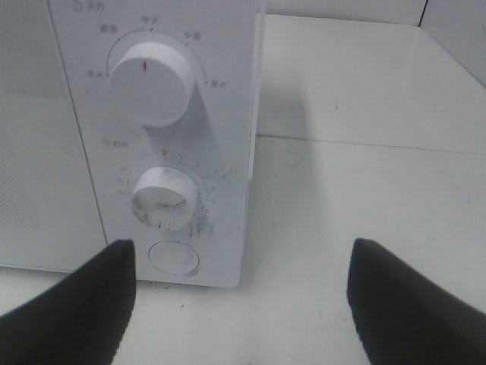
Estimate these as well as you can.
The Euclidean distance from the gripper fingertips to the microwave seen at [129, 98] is 10 centimeters.
